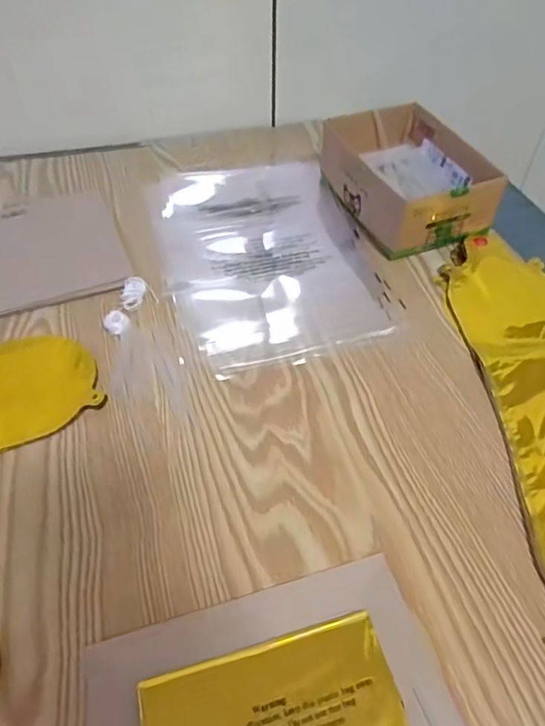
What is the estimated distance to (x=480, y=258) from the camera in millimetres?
553

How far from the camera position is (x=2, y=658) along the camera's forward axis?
31.5 centimetres

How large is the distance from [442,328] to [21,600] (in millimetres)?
400

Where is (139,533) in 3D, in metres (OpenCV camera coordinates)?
(-0.091, 0.118, 0.367)

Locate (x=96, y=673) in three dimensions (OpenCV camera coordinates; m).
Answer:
(-0.102, 0.181, 0.310)

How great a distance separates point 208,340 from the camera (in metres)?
0.48

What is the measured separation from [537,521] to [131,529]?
282 mm

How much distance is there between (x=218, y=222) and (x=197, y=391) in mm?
242

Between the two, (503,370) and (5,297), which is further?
(5,297)

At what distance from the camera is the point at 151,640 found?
32.0 centimetres

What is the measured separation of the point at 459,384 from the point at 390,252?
0.576ft

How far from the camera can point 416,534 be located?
0.37m

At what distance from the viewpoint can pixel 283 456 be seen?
40.6cm

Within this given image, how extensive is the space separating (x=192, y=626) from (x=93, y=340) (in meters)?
0.26

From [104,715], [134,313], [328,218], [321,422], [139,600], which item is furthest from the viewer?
[328,218]

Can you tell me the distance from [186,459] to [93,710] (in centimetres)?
16.5

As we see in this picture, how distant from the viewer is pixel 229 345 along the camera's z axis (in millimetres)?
482

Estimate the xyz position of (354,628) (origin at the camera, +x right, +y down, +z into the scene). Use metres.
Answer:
(0.049, 0.159, 0.319)

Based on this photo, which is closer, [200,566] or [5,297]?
[200,566]

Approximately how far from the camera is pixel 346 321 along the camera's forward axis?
0.50 meters

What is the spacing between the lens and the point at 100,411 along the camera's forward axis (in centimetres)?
43.0

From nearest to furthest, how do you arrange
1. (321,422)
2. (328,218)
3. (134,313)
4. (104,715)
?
(104,715) < (321,422) < (134,313) < (328,218)

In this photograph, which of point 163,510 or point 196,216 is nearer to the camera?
point 163,510
